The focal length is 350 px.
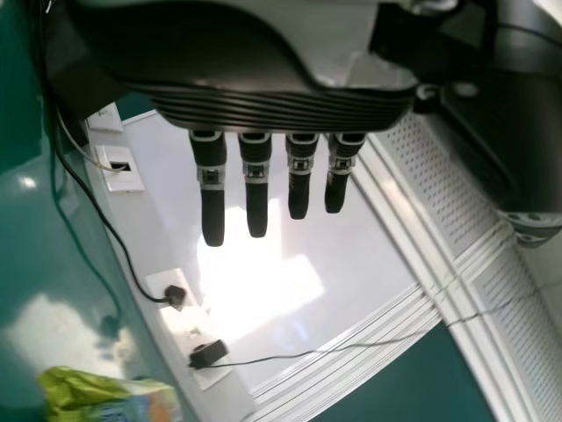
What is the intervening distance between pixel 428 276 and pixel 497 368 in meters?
0.345

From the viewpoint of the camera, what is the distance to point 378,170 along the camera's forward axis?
2.745 feet

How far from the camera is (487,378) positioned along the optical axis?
0.722m

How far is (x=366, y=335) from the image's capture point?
0.690 metres

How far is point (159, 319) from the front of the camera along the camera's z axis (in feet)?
1.732

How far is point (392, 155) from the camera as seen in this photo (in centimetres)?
87.0

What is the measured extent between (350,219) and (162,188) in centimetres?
42.4

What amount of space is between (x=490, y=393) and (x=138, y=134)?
1.082 metres

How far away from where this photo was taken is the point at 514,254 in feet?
2.845

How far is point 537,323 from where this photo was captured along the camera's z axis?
82.6 cm

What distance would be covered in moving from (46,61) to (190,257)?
0.446 meters

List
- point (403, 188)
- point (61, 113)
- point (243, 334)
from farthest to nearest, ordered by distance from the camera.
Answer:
point (403, 188), point (243, 334), point (61, 113)

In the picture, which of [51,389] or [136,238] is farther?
[136,238]

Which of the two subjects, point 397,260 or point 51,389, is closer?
point 51,389

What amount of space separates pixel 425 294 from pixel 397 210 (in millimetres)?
213

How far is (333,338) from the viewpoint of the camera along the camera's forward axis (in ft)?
2.208

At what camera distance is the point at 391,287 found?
0.745 meters

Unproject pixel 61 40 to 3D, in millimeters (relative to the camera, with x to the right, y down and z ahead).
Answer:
(-377, -271, 457)

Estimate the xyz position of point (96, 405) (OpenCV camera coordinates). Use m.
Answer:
(-0.088, 0.093, 0.125)

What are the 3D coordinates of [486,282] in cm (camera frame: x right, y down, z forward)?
(52.2, 21.3, 80.5)

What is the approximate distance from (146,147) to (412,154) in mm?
674

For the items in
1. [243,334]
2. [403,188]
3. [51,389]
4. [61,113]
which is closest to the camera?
[51,389]
